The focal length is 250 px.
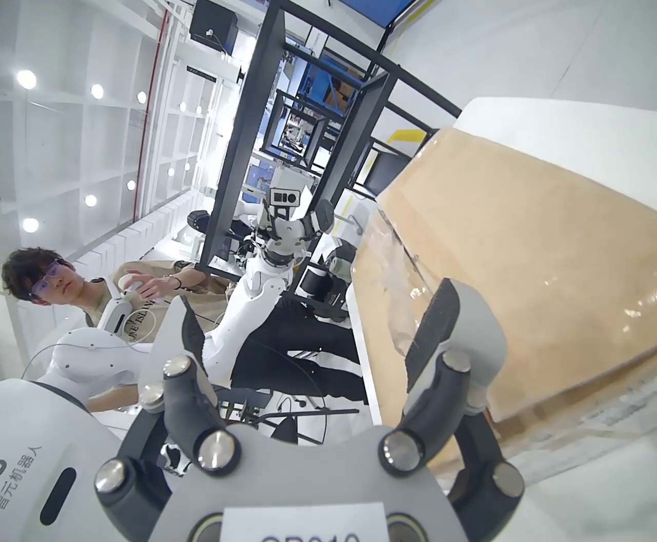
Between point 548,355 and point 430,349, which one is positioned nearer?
point 430,349

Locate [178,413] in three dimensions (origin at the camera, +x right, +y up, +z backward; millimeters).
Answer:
(-37, -37, -63)

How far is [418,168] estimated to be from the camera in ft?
1.03

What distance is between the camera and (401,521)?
0.04 meters

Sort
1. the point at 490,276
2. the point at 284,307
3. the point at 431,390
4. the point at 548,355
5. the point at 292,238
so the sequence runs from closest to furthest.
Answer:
the point at 431,390 < the point at 548,355 < the point at 490,276 < the point at 292,238 < the point at 284,307

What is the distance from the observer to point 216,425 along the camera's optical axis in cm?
6.2

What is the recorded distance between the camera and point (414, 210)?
0.28 meters

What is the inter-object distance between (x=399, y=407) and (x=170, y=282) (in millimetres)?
964

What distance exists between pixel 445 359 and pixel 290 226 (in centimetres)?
40.1

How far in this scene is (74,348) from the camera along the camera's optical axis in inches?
16.57

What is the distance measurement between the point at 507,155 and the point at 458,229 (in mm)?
71

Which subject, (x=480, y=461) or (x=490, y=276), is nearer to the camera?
(x=480, y=461)

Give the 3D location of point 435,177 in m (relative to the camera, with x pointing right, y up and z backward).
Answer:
(0.128, 0.102, -0.274)

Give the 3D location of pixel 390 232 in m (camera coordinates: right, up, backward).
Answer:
(0.091, 0.047, -0.326)

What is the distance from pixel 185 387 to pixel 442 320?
0.265 ft

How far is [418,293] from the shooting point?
0.778ft

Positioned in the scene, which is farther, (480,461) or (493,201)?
(493,201)

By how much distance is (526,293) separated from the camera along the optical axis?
145mm

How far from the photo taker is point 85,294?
842 millimetres

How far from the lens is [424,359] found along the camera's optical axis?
78 millimetres

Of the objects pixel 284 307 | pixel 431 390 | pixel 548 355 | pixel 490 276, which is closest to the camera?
pixel 431 390

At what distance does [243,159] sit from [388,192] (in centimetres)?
60.9

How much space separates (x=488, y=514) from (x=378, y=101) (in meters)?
0.78
